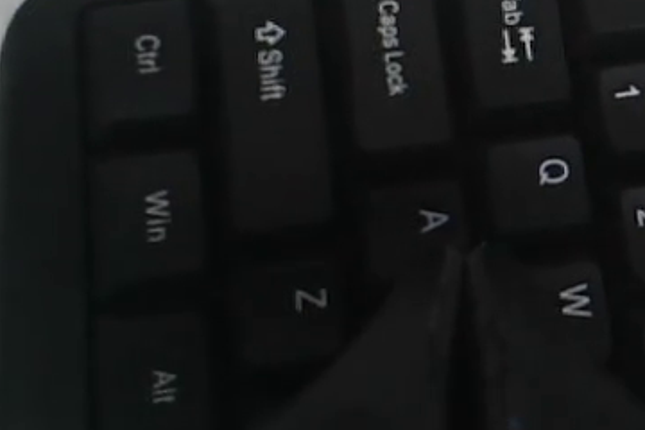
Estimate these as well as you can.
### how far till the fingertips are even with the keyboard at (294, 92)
2.6 cm ahead.

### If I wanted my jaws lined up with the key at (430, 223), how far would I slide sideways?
That's 0.4 cm to the left.

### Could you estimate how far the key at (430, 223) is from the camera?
Roughly 13.0 cm.

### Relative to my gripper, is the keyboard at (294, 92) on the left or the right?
My answer: left.

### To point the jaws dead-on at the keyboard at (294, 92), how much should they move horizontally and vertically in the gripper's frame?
Move the gripper 2.5 cm to the left and 2.9 cm up.

